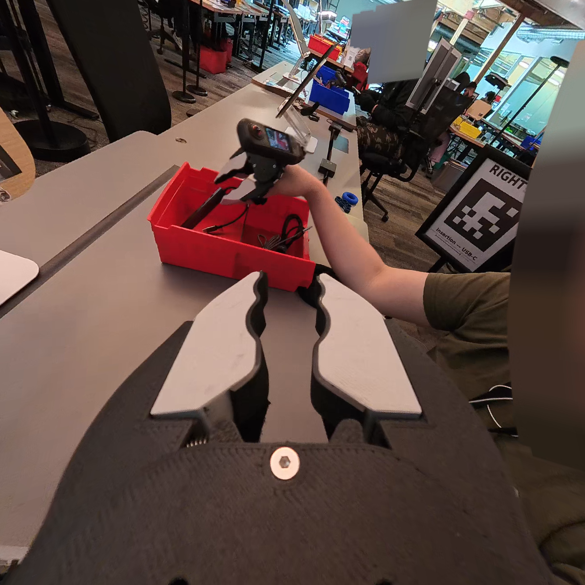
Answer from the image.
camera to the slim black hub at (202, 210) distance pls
The slim black hub at (202, 210) appears at a camera distance of 492 mm.
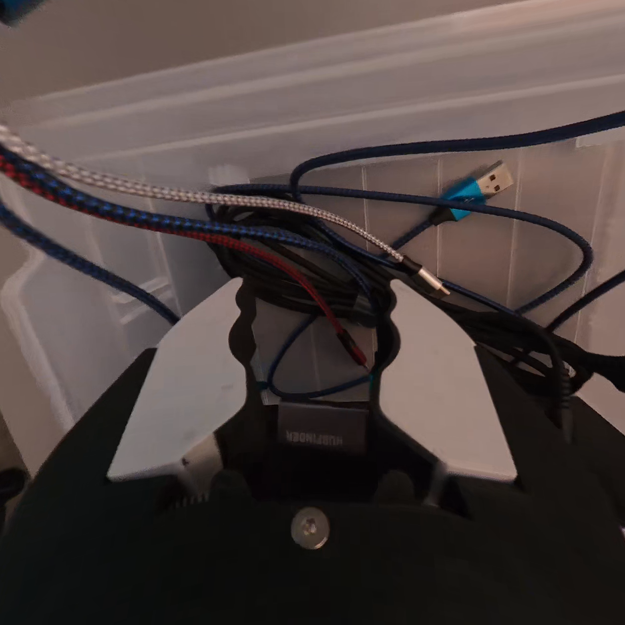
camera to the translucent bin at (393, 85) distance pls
The translucent bin at (393, 85) appears at a camera distance of 66 mm.
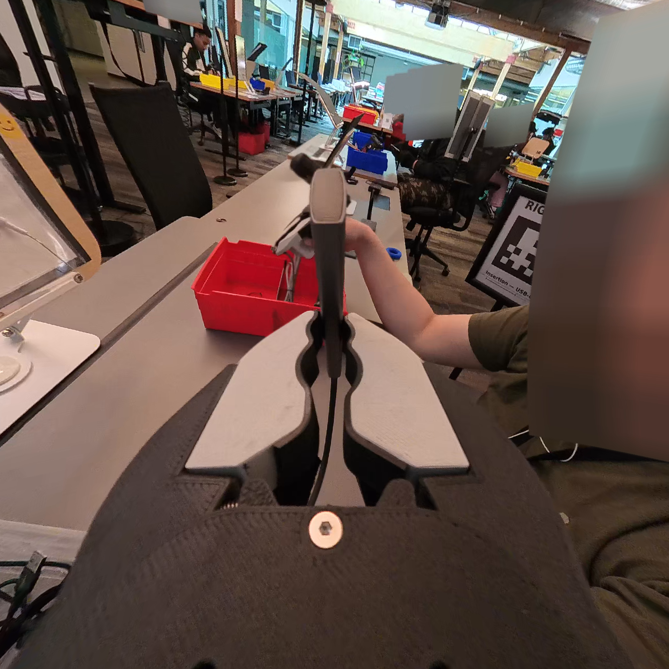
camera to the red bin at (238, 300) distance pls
The red bin at (238, 300) appears at a camera distance of 498 mm.
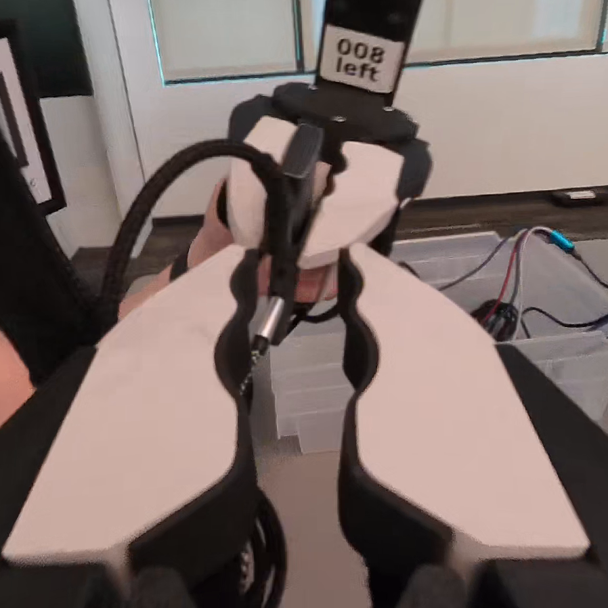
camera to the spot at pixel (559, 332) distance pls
The spot at pixel (559, 332) appears at a camera distance of 546 mm.
